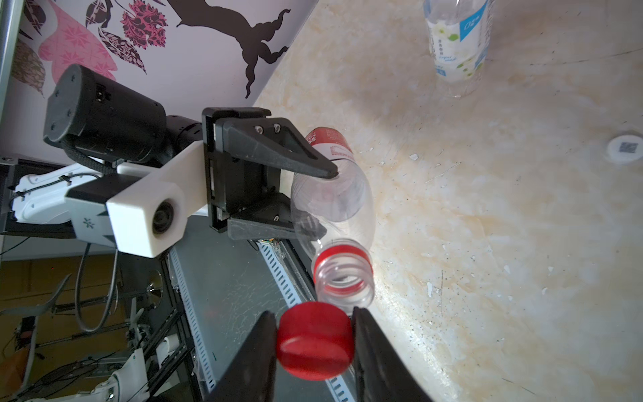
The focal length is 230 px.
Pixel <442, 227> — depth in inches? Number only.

14.1

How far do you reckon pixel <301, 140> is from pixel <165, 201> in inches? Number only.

4.0

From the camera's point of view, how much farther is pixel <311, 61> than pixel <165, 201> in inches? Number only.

16.7

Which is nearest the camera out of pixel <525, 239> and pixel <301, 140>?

pixel <301, 140>

